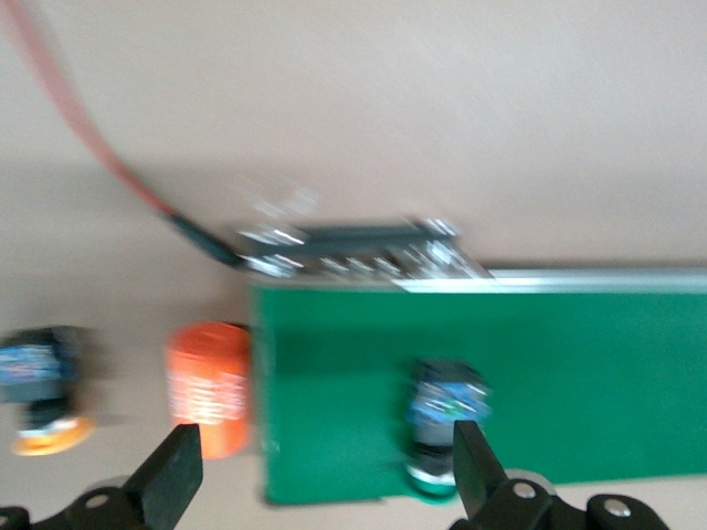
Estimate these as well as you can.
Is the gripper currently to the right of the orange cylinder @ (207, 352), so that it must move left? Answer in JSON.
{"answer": true}
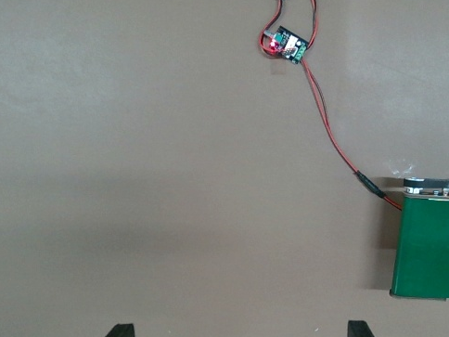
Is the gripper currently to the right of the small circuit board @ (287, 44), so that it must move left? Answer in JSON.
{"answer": false}
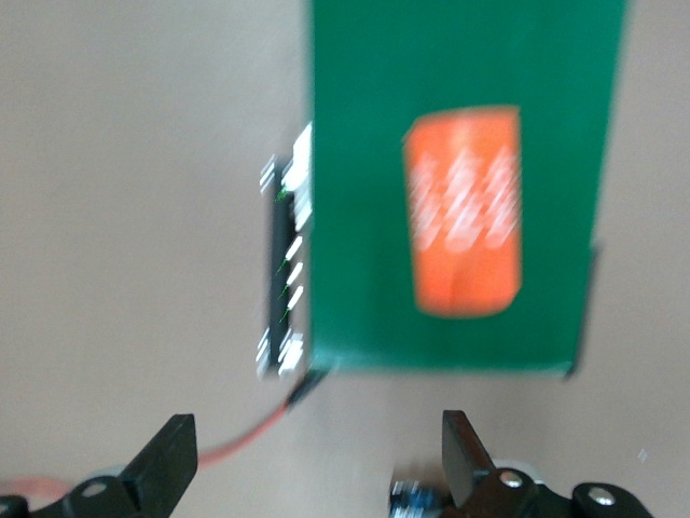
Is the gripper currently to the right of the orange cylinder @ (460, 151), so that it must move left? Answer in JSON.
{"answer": false}
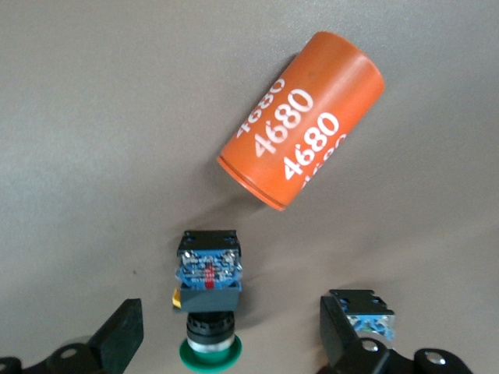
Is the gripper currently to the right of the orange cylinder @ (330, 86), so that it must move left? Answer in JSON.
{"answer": false}
